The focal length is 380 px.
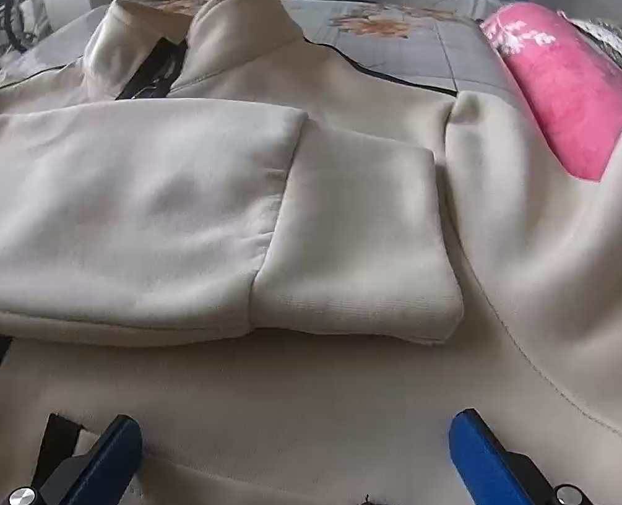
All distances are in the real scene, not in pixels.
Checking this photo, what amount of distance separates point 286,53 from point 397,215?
16.7 centimetres

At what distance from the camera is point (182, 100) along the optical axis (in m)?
0.182

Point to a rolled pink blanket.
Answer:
(606, 109)

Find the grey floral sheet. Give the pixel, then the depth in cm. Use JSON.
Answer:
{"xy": [421, 47], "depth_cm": 29.9}

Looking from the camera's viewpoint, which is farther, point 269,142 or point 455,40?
point 455,40

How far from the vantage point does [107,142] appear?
6.49 inches

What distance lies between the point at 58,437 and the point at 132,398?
1.25 inches

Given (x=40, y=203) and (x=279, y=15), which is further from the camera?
(x=279, y=15)

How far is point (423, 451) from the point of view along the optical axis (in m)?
0.104

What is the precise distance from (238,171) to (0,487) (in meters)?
0.151

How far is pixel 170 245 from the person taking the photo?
12.7 cm

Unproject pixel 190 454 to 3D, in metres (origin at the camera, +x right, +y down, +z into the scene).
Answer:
(-0.036, 0.060, 0.099)

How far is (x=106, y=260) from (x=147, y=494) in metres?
0.081

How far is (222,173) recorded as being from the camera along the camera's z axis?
0.477 ft

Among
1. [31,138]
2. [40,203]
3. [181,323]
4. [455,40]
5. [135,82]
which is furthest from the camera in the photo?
[455,40]

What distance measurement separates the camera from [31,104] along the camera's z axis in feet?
0.784

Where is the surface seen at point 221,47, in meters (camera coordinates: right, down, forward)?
(-0.058, -0.142, 0.227)

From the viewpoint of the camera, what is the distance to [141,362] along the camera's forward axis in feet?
0.386

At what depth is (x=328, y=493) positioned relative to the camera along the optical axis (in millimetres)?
95
